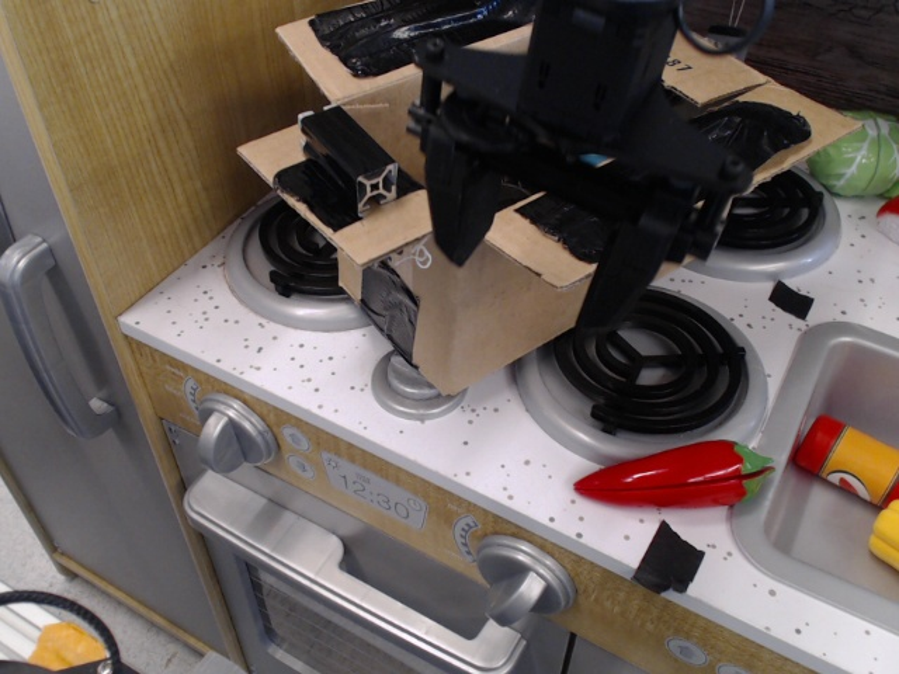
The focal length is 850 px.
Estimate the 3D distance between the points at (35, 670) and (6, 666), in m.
0.009
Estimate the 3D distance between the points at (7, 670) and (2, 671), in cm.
0.2
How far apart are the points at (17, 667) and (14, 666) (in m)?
0.001
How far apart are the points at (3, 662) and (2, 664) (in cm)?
0.1
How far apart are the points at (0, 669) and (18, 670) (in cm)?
0.6
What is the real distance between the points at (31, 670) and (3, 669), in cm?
0.9
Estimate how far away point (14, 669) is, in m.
0.262
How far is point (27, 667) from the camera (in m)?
0.262
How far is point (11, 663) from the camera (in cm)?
26.3
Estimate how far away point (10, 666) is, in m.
0.263
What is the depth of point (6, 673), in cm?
26.1
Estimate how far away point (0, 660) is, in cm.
26.4
